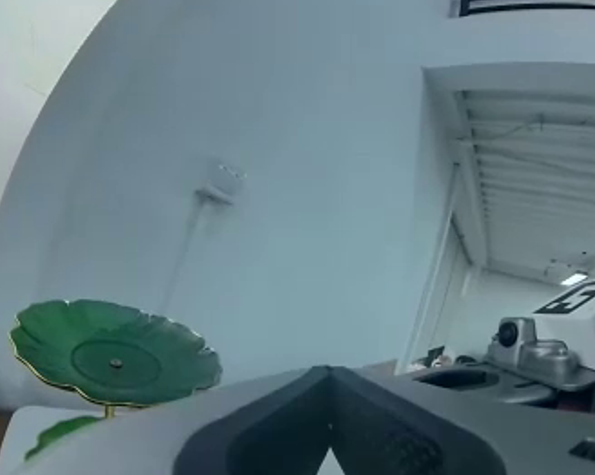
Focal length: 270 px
distance from pixel <283, 142> to pixel <454, 338>?
A. 951 centimetres
B. 555 centimetres
C. 1631 centimetres
B

Which object has the greater depth, pixel <160, 222> or pixel <403, 278>?
A. pixel <403, 278>
B. pixel <160, 222>
A

need distance pixel <98, 314> to pixel <160, 222>
A. 15 centimetres
B. 31 centimetres
B

whats closer to the camera pixel <213, 2> or pixel <283, 142>
A. pixel <213, 2>
B. pixel <283, 142>
A

I want to know how far pixel <349, 231> is from pixel <403, 278>.
A. 119 centimetres
B. 32 centimetres
C. 49 centimetres
D. 77 centimetres
D

